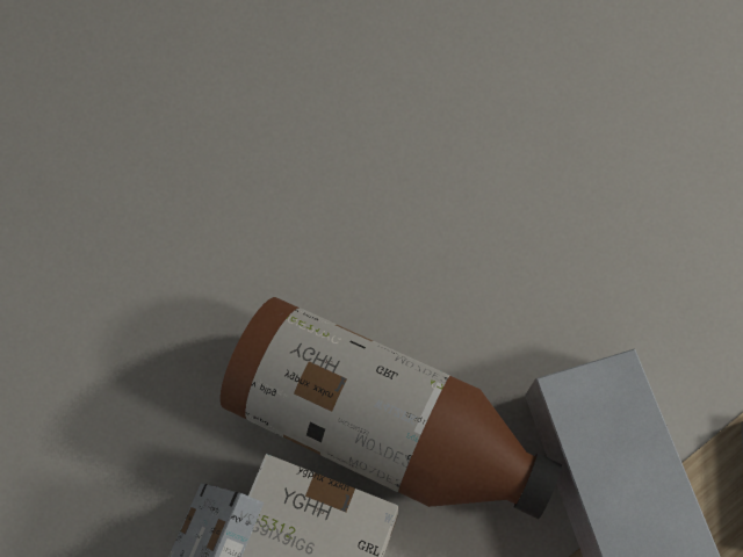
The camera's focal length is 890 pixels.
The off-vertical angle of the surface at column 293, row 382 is 73 degrees.
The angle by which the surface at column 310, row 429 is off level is 53 degrees.
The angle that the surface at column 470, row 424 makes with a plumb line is 57 degrees.
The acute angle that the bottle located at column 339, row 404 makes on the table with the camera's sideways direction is 25 degrees.
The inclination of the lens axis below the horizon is 71 degrees.
